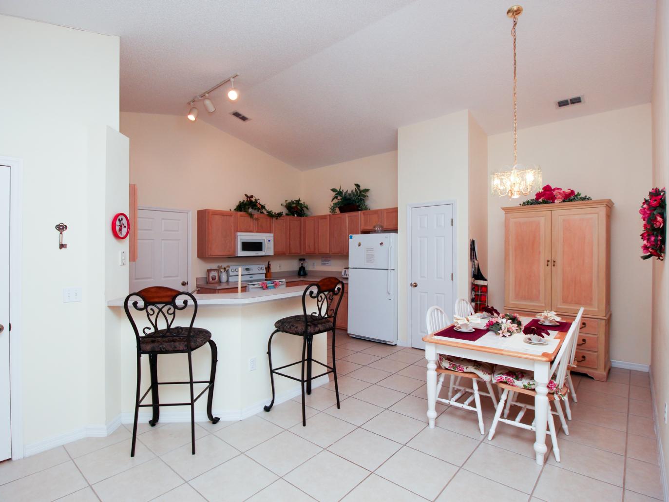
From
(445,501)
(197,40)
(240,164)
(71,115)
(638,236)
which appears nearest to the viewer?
(445,501)

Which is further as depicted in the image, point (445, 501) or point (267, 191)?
point (267, 191)

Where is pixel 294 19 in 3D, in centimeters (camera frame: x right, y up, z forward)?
(-35, 200, 301)

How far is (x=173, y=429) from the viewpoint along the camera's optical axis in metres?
2.75

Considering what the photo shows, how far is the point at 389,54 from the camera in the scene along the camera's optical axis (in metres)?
3.61

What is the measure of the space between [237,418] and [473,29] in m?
4.00

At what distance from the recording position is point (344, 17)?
10.1ft

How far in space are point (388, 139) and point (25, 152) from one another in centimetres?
448

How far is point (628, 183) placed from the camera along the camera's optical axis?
4138 mm

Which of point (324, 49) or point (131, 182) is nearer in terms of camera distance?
point (324, 49)

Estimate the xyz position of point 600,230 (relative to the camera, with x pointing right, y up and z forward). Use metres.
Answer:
(2.83, 0.22, 3.81)

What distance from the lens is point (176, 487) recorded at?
2074 millimetres

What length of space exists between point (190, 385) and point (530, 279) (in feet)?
12.5

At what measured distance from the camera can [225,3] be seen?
106 inches

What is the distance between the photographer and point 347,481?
2.16 metres

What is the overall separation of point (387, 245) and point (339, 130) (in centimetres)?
192

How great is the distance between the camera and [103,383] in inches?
103

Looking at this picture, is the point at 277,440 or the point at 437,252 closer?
the point at 277,440

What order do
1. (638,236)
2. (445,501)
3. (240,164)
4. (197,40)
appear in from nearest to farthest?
(445,501) → (197,40) → (638,236) → (240,164)

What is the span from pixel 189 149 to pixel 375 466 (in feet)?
16.5

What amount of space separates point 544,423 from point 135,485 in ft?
8.60

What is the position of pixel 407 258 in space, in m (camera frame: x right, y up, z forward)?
(1.04, -0.10, 5.08)

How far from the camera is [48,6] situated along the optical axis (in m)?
2.35
